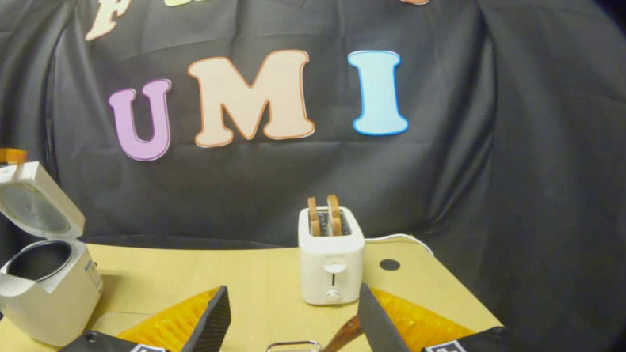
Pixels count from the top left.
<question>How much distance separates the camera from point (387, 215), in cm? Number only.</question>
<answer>83.9</answer>
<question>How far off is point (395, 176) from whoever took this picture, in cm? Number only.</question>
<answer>81.9</answer>
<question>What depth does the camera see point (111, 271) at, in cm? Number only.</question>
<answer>51.9</answer>
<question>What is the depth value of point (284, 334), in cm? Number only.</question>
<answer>39.1</answer>
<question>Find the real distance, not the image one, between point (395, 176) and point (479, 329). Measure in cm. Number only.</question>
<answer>59.2</answer>
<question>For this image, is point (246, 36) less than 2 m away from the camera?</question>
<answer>yes</answer>
